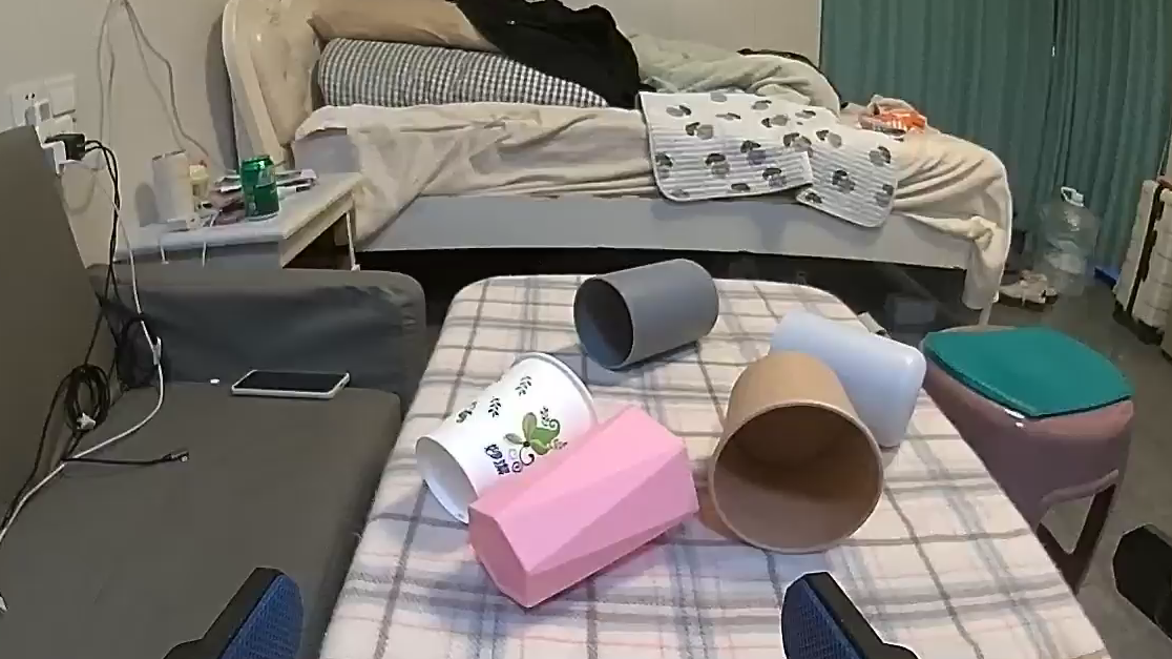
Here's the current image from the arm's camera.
Suppose you tipped the photo onto its side so its top edge faced right. Which of the phone near (289, 383) or the pink faceted cup near (581, 512) would sit nearer the right edge?
the phone
After rotating the image 360 degrees, does the brown paper cup near (796, 454) appear to the left of the phone near (289, 383)?
no
In a mirror-image copy of the picture, is the pink faceted cup near (581, 512) farther right than the brown paper cup near (796, 454)?
yes
To get the grey cup near (644, 312) sharp after focusing on the phone near (289, 383), would the focus have to move farther out?
no
If this photo were printed on clear film and viewed from the back, would the pink faceted cup near (581, 512) be on the left or right of the phone near (289, 383)?
left
